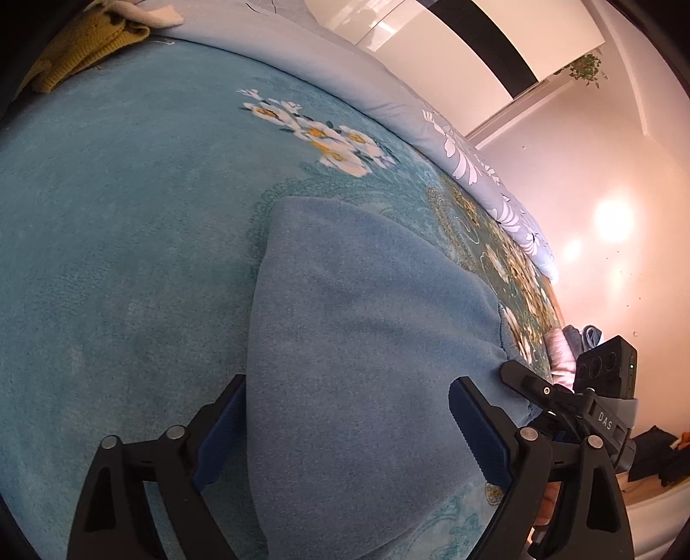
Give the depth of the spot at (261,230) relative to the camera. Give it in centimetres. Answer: It's 15.7 cm away.
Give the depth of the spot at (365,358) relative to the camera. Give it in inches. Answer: Maybe 4.9 in.
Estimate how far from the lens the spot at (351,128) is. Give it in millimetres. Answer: Looks like 327 mm.
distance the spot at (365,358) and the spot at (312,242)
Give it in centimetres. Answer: Somewhere around 6.6 cm.
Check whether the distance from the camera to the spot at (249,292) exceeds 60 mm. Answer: Yes
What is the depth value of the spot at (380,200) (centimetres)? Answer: Depth: 26.8 cm.
